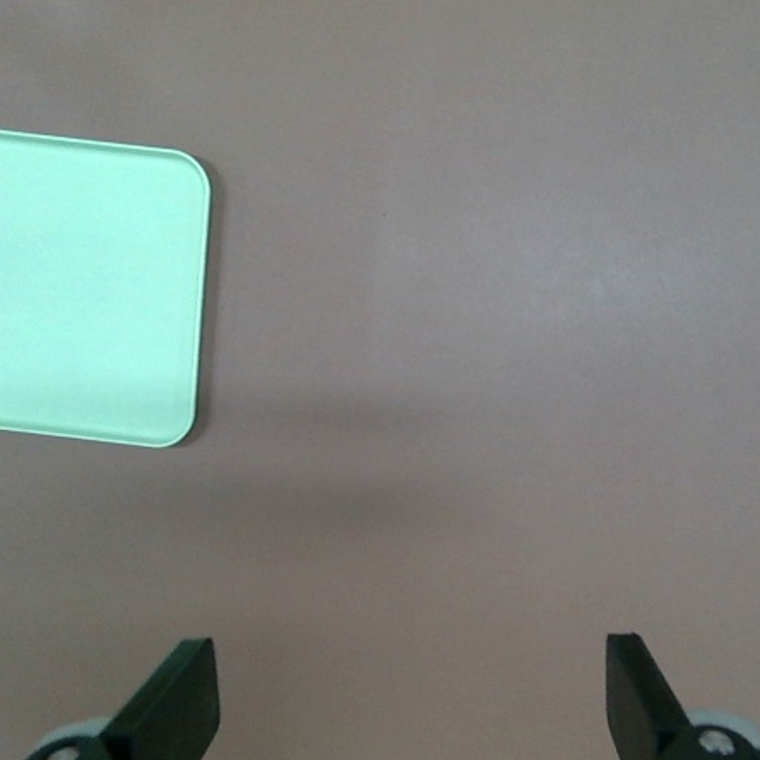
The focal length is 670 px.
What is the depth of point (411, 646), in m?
0.633
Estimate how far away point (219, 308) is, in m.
0.599
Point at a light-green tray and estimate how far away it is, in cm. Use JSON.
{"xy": [53, 249], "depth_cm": 59.3}
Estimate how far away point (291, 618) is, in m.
0.632
